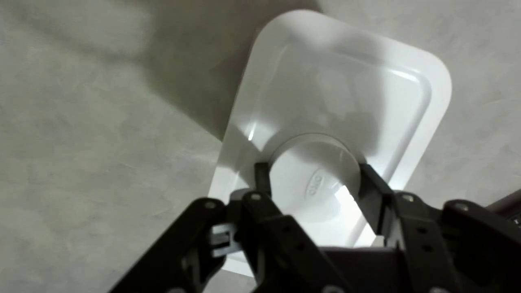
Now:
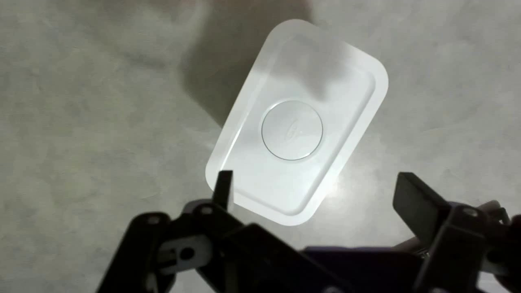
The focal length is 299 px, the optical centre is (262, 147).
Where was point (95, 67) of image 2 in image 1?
[63, 71]
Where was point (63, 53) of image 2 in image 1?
[16, 56]
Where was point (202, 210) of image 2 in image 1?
on the gripper
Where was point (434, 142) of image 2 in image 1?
[493, 117]
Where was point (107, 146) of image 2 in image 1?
[100, 164]
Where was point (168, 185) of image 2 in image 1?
[181, 198]
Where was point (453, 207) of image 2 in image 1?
on the gripper
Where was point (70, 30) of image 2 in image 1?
[18, 24]
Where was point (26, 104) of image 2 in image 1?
out of view
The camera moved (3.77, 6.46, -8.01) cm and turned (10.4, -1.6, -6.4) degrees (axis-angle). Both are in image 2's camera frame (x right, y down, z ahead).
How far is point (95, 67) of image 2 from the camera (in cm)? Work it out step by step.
Same point in image 1: (63, 71)
Lens distortion: small
Corrected for the turn = (63, 71) rotated by (-10.4, 1.6, 6.4) degrees = (88, 108)
Parallax in y = 108 - 67 = 41 px
Pixels from centre = 108 - 147 = -39 px
Depth = (focal length · move down - pixels from centre · move ahead) / parallax = (299 · 6.46 - (-39) · (-8.01)) / 41 = (1931.54 - 312.39) / 41 = 1619.15 / 41 = 39.5 cm
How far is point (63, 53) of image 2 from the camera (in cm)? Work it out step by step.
Same point in image 1: (16, 56)
Lens distortion: small
Corrected for the turn = (16, 56) rotated by (-10.4, 1.6, 6.4) degrees = (48, 90)
Parallax in y = 90 - 53 = 37 px
Pixels from centre = 90 - 147 = -57 px
Depth = (focal length · move down - pixels from centre · move ahead) / parallax = (299 · 6.46 - (-57) · (-8.01)) / 37 = (1931.54 - 456.57) / 37 = 1474.97 / 37 = 39.9 cm
